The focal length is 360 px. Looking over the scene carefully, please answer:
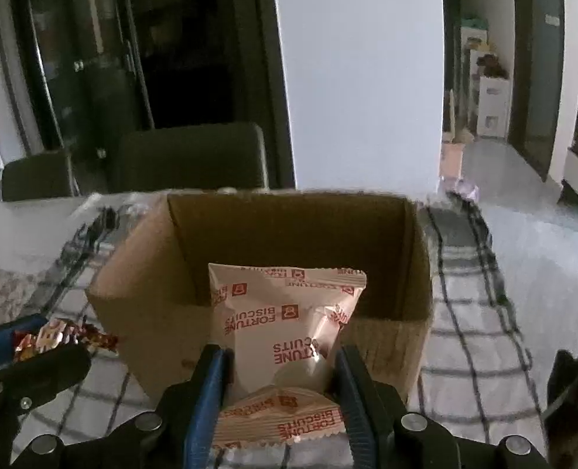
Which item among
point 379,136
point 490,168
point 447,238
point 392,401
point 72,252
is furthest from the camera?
point 490,168

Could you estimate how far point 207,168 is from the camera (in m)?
0.74

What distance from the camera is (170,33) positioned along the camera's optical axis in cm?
139.5

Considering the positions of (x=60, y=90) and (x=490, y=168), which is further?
(x=490, y=168)

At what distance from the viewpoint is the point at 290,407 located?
4.21 inches

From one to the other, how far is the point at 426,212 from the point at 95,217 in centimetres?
63.3

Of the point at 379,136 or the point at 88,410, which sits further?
the point at 379,136

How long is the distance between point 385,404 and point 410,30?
4.384ft

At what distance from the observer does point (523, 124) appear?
2.68 m

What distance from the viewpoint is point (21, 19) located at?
1.30 metres

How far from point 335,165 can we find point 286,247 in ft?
3.79

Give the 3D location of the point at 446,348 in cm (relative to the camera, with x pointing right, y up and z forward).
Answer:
(16.3, -11.5, 33.3)

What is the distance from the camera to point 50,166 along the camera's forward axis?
2.687ft

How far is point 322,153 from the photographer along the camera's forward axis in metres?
1.42

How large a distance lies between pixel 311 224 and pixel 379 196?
0.216 ft

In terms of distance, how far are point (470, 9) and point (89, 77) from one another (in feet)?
13.42

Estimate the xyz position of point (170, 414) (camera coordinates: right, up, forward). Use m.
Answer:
(-0.030, -0.045, 0.079)

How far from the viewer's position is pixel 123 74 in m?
1.48

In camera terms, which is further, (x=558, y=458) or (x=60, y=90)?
(x=60, y=90)

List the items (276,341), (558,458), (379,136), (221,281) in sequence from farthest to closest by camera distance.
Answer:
(379,136), (558,458), (221,281), (276,341)

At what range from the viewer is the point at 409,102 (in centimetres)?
124.0

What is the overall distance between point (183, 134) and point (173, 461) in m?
0.77

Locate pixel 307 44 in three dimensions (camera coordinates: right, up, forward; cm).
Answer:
(6.9, 69.8, 119.0)
